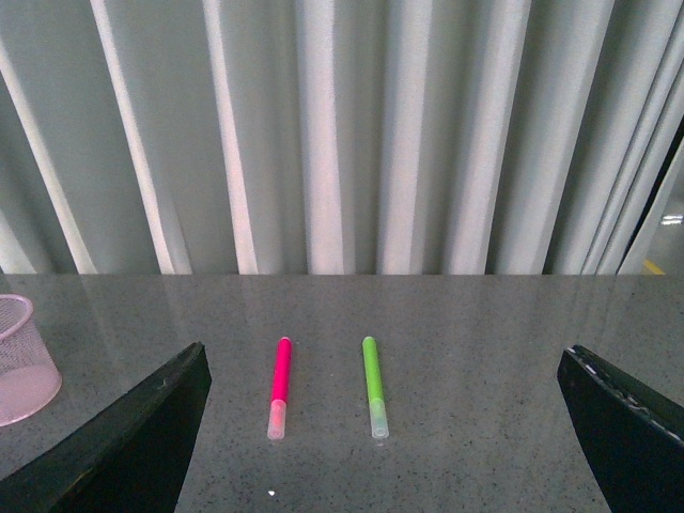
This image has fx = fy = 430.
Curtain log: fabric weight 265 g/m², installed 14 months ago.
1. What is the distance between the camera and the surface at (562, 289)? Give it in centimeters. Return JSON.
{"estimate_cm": 62.9}
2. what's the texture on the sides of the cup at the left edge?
It has a fine mesh with lots of small holes.
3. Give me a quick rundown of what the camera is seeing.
A dark grey speckled surface with a pink marker and a green marker lying on it, and a pink mesh cup partly in view at the left edge. Light grey curtains hang behind the surface. Two black gripper fingers reach in from the lower left and lower right.
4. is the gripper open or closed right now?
Open
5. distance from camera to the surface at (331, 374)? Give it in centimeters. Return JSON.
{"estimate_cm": 47.4}
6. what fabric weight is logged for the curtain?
265 g/m²
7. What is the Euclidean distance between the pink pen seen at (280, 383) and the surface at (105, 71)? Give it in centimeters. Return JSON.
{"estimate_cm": 46.3}
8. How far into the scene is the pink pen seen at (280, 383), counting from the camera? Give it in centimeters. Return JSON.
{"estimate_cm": 44.7}
